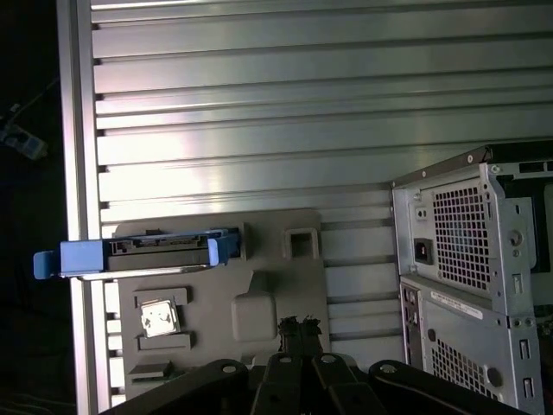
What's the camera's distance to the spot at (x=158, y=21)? That's 37.4 cm.
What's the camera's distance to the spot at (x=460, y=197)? That's 26.0 cm.
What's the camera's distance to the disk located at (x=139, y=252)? That's 21.3 cm.
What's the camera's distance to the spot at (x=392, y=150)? That's 37.4 cm.
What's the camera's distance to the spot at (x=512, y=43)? That's 38.1 cm.
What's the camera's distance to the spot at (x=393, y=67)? That's 37.7 cm.
